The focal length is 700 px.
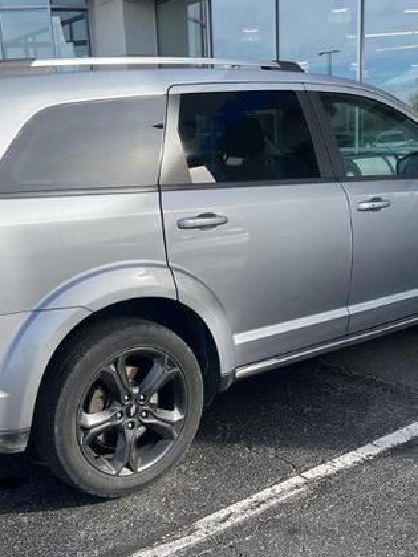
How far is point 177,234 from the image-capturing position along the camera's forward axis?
314cm

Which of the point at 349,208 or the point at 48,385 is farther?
the point at 349,208

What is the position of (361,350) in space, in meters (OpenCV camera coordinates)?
(1.08, 0.51, 4.92)

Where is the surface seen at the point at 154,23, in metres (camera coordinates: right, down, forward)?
(-1.05, -4.91, 13.62)

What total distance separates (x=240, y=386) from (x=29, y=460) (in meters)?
1.42

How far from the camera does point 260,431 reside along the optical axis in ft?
12.2

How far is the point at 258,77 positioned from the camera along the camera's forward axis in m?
3.69

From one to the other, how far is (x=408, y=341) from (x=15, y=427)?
10.6ft

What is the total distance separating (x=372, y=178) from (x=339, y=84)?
1.87 ft

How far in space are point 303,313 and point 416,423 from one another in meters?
0.85

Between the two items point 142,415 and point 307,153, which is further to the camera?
point 307,153

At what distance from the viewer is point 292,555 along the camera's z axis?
2.64 m

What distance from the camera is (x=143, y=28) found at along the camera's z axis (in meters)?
13.6

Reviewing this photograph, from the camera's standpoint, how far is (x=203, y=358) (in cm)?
343

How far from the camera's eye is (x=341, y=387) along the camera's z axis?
167 inches

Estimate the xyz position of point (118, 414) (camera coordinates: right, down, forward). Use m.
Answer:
(-0.39, 0.60, 3.04)

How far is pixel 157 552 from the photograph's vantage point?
2700mm

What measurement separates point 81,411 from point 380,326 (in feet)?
6.67

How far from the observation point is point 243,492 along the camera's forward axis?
3.10 m

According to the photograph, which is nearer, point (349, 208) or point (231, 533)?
point (231, 533)

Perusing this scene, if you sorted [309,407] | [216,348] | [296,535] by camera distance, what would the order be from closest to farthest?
[296,535]
[216,348]
[309,407]

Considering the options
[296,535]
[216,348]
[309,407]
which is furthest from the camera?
[309,407]

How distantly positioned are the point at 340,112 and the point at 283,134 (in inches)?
19.9
